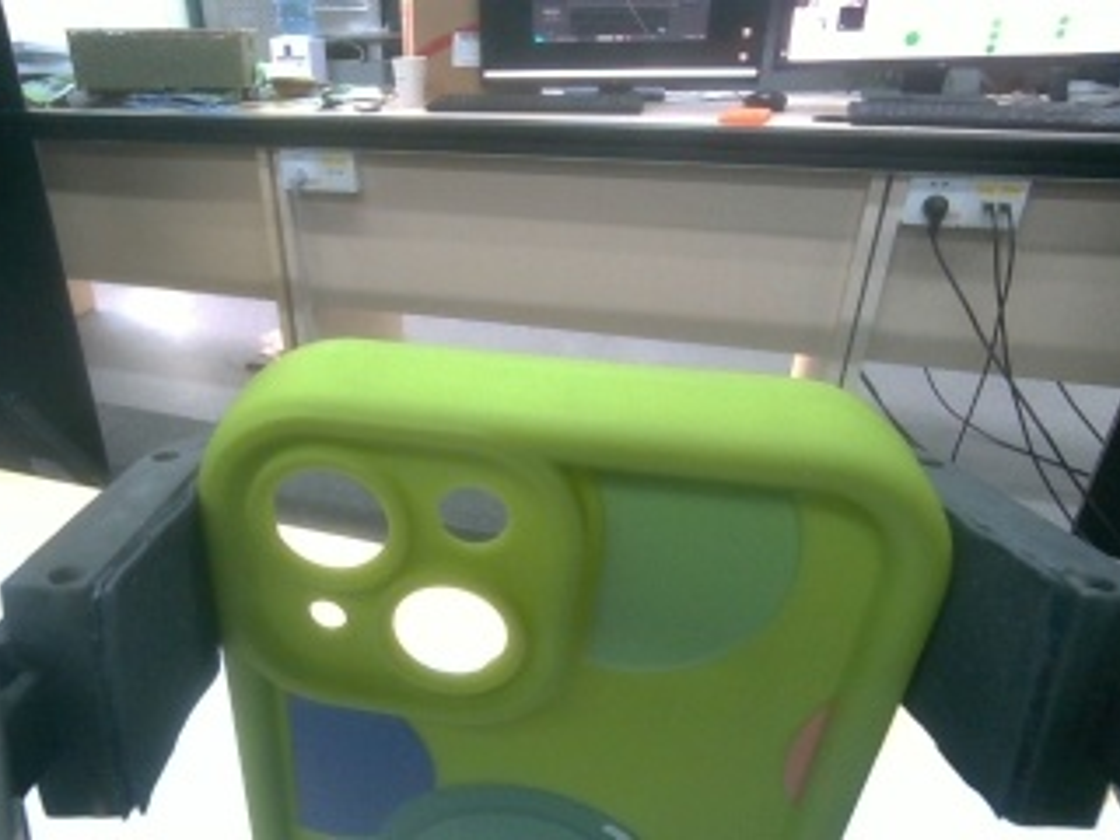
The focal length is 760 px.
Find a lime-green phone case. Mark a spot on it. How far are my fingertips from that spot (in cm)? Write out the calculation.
Where the fingertips would meet: pixel (522, 465), depth: about 11.2 cm
Lime-green phone case: pixel (593, 656), depth: about 8.5 cm
Forward = object depth - fingertip depth = 8.5 - 11.2 = -2.7 cm
Right of the fingertips: about 0.6 cm
Down from the fingertips: about 2.0 cm
Straight-line distance = sqrt(forward^2 + right^2 + down^2) = sqrt((-2.7)^2 + 0.6^2 + 2.0^2) = 3.4 cm
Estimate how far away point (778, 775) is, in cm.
8.7
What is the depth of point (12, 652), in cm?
6.9
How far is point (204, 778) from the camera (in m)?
0.312
